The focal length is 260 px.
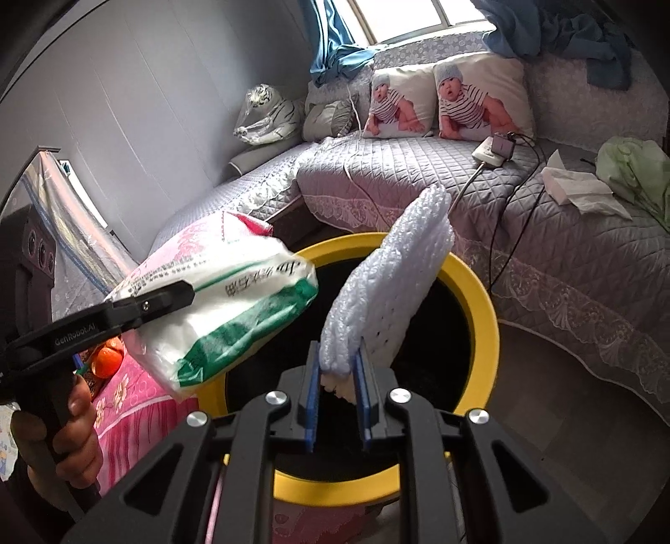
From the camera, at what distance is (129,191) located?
1442mm

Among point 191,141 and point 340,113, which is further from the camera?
point 191,141

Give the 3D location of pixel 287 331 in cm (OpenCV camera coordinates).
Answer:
(-5.9, 5.7, 30.9)

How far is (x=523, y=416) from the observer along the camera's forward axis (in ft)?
1.234

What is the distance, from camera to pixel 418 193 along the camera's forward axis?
576 mm

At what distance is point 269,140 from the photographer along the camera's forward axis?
5.431 feet

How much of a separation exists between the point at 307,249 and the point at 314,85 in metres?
1.863

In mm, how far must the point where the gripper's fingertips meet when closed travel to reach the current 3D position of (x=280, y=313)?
78

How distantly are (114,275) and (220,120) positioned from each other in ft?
4.664

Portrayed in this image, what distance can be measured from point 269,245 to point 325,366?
153 mm

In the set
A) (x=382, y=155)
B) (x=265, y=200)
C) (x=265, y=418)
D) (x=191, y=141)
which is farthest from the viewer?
(x=191, y=141)

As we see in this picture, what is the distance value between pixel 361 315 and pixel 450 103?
3.224 feet

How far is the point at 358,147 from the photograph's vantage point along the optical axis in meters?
1.004

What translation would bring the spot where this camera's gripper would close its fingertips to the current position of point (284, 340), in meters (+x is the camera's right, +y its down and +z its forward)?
(-0.063, 0.032, 0.178)

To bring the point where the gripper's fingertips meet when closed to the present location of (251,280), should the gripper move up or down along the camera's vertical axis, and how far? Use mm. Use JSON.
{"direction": "up", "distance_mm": 40}

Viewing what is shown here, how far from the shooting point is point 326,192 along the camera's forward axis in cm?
99.3

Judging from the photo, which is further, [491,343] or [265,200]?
[265,200]

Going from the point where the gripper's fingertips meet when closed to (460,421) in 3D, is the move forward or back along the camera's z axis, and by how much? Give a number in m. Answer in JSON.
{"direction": "back", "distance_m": 0.060}

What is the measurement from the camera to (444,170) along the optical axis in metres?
0.559

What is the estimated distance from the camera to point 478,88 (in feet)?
1.897

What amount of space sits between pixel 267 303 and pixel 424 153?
2.463ft

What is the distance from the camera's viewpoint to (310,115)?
1.580 meters

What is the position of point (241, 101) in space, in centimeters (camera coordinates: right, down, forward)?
(-77.2, -151.5, 161.7)

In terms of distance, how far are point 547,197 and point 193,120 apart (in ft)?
7.290

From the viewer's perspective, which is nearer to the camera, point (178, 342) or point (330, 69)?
point (178, 342)

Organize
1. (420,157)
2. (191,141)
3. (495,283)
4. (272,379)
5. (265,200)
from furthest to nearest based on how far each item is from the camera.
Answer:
(191,141) > (265,200) > (420,157) > (495,283) > (272,379)

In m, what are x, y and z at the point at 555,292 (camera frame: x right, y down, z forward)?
(0.443, 0.015, 0.376)
